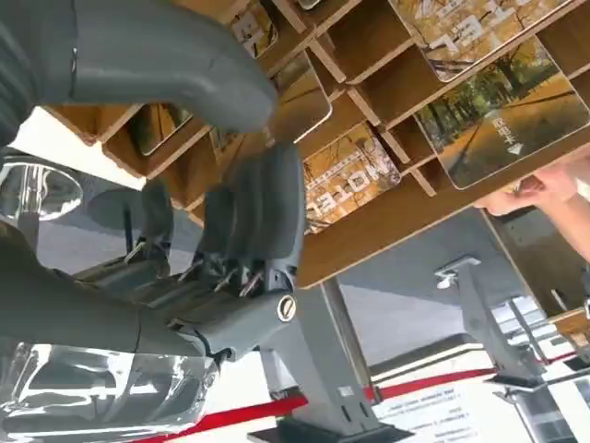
Q1. Check whether the distance from the camera to the card at (x=347, y=176) is below 15 cm.
A1. no

Q2. Check whether the distance from the camera to point (x=319, y=308) is below 300 cm.
A2. yes

Q3. Check whether the distance from the camera to point (x=562, y=271) is below 520 cm.
A3. yes

Q4. Check whether the distance from the camera to point (x=535, y=280) is below 110 cm.
A4. no

Q5. Check whether the distance from the camera to point (x=518, y=55) is below 30 cm.
A5. yes

Q6. Check whether the distance from the camera to point (x=410, y=17) is below 12 cm.
A6. no

